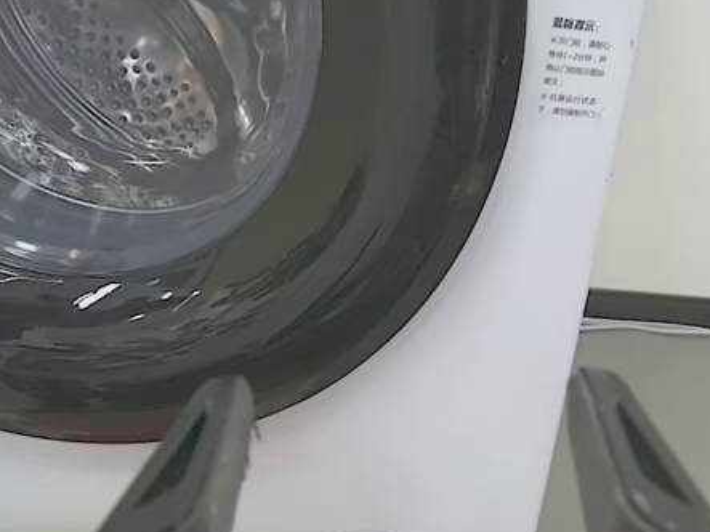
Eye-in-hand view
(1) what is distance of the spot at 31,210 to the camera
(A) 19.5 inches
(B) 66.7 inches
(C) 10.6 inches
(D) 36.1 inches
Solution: (A) 19.5 inches
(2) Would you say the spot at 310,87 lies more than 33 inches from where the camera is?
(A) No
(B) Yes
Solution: (A) No
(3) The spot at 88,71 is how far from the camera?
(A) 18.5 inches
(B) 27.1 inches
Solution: (A) 18.5 inches
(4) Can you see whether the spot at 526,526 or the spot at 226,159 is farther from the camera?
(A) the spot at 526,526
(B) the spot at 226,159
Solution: (A) the spot at 526,526
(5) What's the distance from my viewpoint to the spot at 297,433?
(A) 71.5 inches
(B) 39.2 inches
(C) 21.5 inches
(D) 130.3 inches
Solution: (C) 21.5 inches
